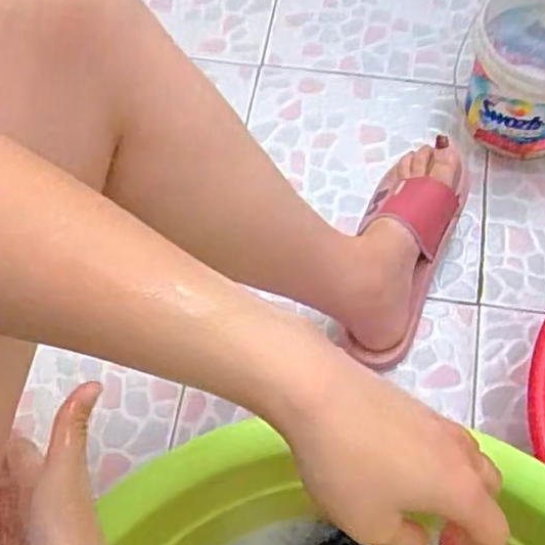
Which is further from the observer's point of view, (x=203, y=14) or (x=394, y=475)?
(x=203, y=14)

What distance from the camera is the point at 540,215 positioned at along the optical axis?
72.1 cm

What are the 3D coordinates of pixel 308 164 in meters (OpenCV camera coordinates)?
(0.043, -0.129, 0.777)

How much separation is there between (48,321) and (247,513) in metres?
0.321

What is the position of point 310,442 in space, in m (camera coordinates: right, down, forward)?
(0.015, 0.069, 0.258)

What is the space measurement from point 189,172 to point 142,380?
0.307 m

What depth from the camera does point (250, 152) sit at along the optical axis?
447mm

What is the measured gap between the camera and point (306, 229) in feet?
1.721

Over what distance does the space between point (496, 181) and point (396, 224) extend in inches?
7.61

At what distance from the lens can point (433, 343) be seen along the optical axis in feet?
2.207

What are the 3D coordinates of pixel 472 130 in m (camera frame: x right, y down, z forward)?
(0.234, -0.166, 0.750)

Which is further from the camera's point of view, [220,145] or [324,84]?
[324,84]

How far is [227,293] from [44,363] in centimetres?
45.6

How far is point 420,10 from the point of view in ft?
2.855

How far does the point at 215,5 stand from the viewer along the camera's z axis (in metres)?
0.891

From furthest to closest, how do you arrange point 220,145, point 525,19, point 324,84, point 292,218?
point 324,84, point 525,19, point 292,218, point 220,145

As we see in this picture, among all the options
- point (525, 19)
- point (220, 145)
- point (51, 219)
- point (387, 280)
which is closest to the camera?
point (51, 219)

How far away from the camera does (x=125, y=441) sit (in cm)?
65.3

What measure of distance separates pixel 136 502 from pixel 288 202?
243mm

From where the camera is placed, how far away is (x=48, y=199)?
0.256m

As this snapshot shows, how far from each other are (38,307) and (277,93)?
635 mm

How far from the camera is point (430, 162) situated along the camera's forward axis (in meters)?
0.654

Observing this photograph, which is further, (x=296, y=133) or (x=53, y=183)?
(x=296, y=133)
